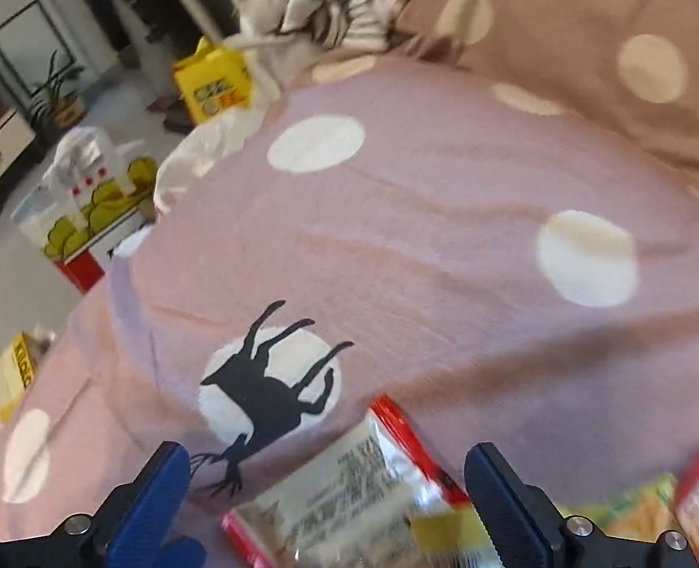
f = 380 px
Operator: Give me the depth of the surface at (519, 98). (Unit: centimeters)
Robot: 29.6 centimeters
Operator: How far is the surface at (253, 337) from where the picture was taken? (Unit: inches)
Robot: 7.8 inches
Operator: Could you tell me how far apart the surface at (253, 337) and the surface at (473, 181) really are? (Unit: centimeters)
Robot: 16.9 centimeters
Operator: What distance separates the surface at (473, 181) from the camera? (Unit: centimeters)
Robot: 23.9 centimeters
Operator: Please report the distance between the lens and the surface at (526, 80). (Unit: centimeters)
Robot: 32.4 centimeters
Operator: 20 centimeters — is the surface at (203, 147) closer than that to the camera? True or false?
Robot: false
